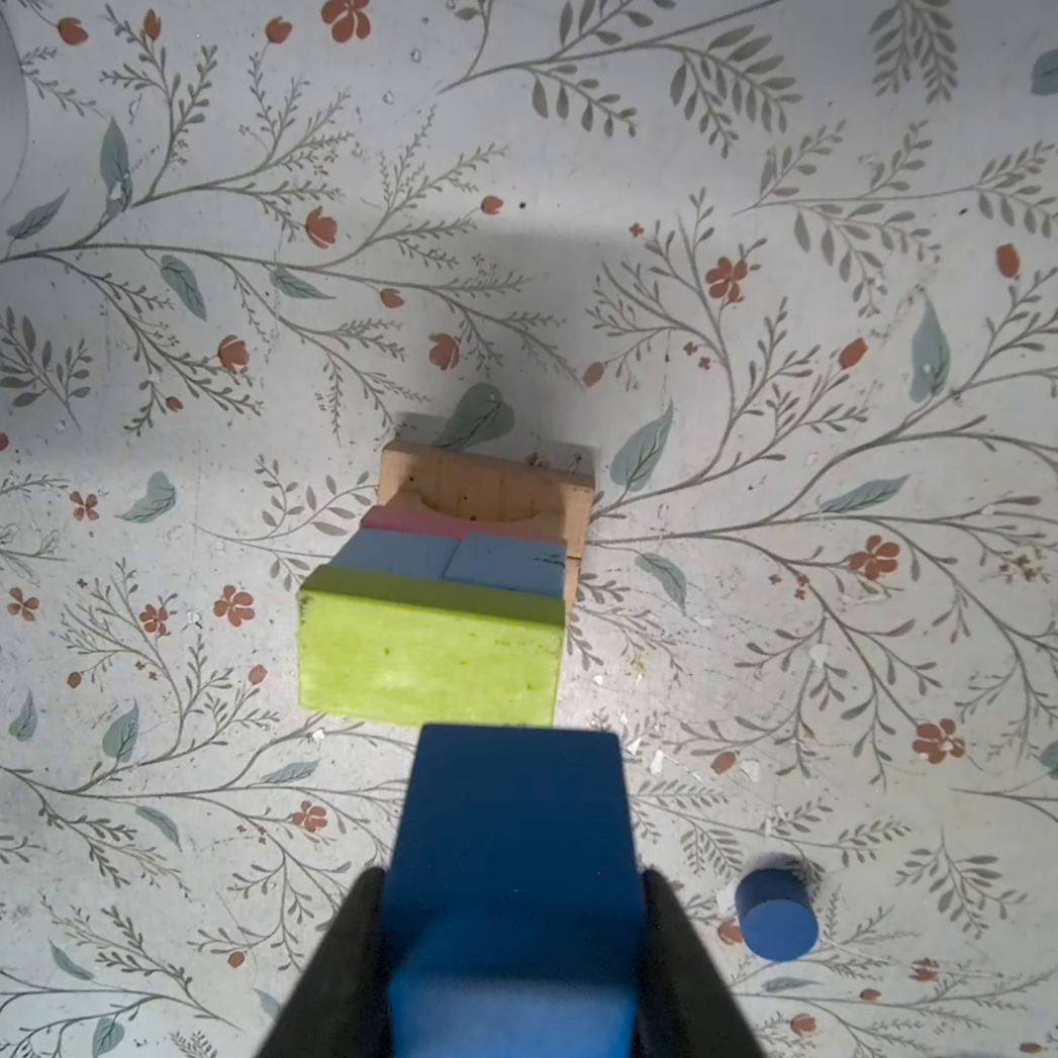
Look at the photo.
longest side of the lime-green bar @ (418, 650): 6 cm
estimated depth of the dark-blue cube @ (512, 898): 8 cm
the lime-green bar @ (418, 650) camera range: 15 cm
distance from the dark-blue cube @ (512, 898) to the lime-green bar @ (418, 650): 8 cm
